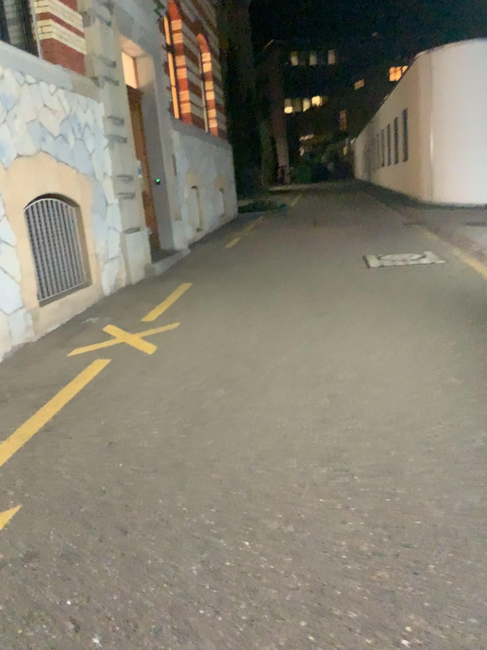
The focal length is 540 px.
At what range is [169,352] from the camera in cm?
461

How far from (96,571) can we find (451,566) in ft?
4.49

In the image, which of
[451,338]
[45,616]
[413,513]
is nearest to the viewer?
[45,616]

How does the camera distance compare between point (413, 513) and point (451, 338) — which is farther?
point (451, 338)

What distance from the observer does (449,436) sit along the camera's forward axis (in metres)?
2.95

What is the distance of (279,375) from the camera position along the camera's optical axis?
3.99 meters

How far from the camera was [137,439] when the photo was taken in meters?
3.20

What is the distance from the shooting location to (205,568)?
211 cm

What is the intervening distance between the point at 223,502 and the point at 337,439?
0.82 metres

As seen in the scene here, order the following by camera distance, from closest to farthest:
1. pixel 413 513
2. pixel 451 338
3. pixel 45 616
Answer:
pixel 45 616 → pixel 413 513 → pixel 451 338

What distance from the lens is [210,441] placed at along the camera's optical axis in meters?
3.11

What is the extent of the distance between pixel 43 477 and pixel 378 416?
1.93 m

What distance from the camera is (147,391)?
388 centimetres

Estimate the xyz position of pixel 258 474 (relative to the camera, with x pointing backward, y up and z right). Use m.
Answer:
(-2.73, -0.79, 0.08)

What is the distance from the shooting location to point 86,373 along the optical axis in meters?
4.29

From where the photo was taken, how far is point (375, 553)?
2123 mm

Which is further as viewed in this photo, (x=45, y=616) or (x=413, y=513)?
(x=413, y=513)

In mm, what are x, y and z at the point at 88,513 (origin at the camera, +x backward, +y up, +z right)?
(-2527, -908, -716)

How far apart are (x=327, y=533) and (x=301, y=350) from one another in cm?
231

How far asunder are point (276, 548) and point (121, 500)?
830mm

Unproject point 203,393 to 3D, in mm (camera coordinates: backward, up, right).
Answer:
(-3785, -528, -275)

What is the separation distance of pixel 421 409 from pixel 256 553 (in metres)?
1.59
